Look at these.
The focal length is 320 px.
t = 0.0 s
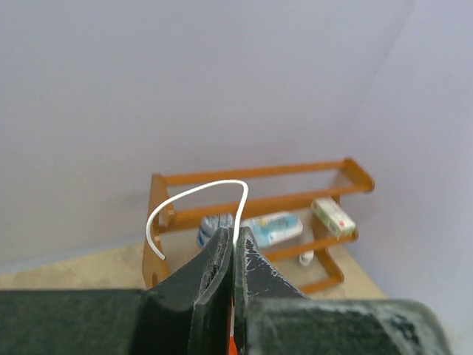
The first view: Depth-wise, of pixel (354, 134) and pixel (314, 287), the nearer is pixel (314, 287).
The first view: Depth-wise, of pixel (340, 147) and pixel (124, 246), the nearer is pixel (124, 246).
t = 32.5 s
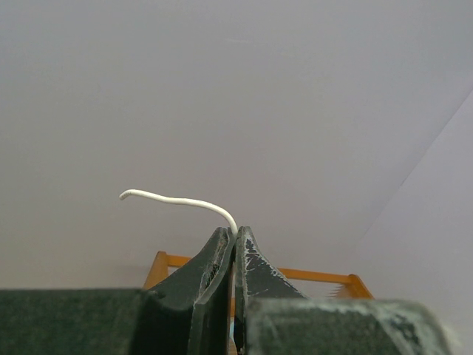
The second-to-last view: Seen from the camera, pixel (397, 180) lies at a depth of 0.848 m.
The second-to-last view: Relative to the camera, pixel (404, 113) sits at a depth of 0.810 m.
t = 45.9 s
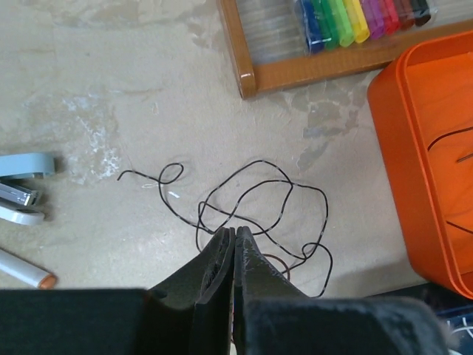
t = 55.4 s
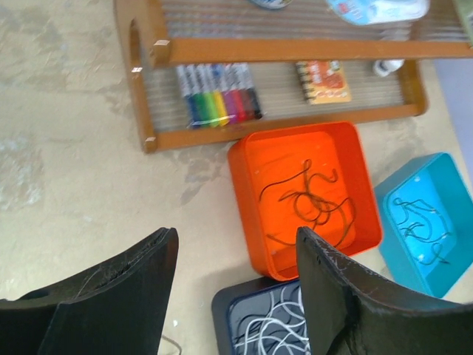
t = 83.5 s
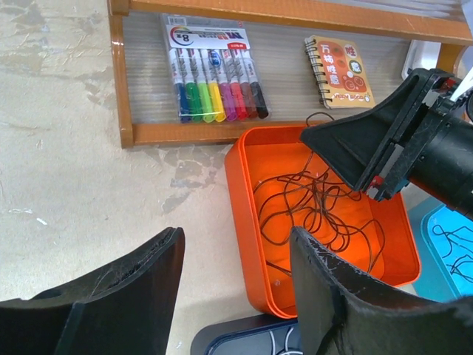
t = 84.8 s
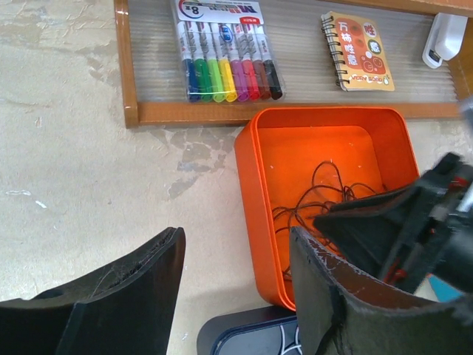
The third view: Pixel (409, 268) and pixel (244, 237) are 0.207 m apart.
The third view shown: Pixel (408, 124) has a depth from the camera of 0.217 m.
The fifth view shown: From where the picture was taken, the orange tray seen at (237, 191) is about 0.326 m away.
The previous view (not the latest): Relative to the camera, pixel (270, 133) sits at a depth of 0.342 m.
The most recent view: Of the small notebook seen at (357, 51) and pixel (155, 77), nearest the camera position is pixel (155, 77).
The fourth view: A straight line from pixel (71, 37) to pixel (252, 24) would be 0.229 m long.
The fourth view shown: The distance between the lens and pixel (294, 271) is 0.407 m.
